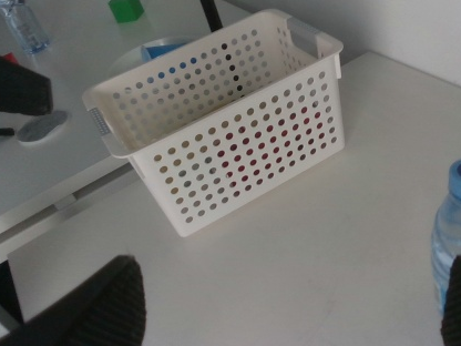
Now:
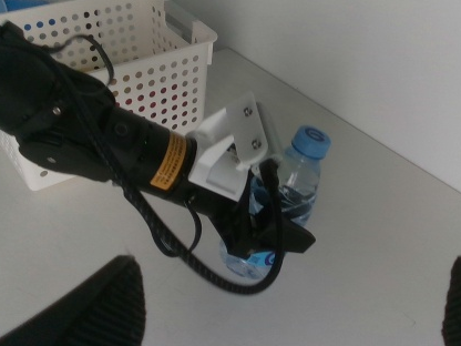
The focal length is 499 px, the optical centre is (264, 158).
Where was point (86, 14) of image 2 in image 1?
[214, 50]
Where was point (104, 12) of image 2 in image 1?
[231, 44]
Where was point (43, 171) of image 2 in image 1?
[189, 217]
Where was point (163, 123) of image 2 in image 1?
[299, 150]
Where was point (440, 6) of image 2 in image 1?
out of view
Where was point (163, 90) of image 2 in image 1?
[292, 116]
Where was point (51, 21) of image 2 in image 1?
[182, 64]
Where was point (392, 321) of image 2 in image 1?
out of view
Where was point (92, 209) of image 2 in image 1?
[235, 251]
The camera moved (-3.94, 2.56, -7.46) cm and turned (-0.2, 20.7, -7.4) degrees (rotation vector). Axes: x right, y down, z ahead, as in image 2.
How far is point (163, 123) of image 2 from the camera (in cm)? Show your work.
In image 1: (299, 150)
Lens distortion: small
Without the rotation = (299, 150) rotated by (0.2, -20.7, 7.4) degrees = (116, 141)
Disparity in x = 116 − 163 = -47 px
Pixels from centre = 116 − 264 = -148 px
Depth = (focal length × move right − pixels from centre × move ahead) / disparity = (499 × (-3.94) − (-148) × (-7.46)) / (-47) = (-1966.06 − 1104.08) / (-47) = -3070.14 / (-47) = 65.3 cm
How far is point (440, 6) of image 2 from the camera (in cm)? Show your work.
In image 1: out of view, so can't triangulate
Estimated depth ≈ 56.9 cm
